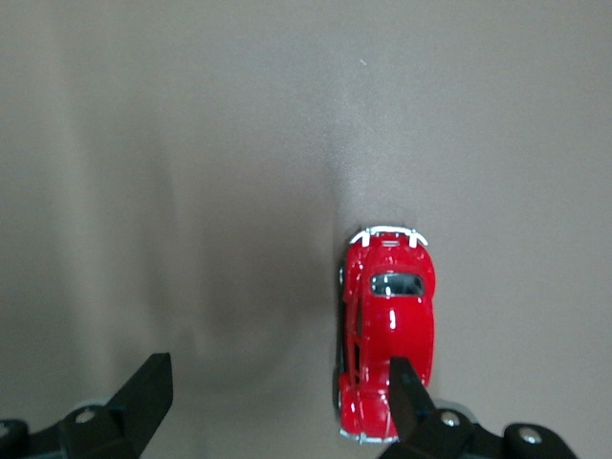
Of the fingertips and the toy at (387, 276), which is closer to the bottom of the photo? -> the fingertips
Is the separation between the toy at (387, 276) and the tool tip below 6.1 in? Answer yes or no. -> yes
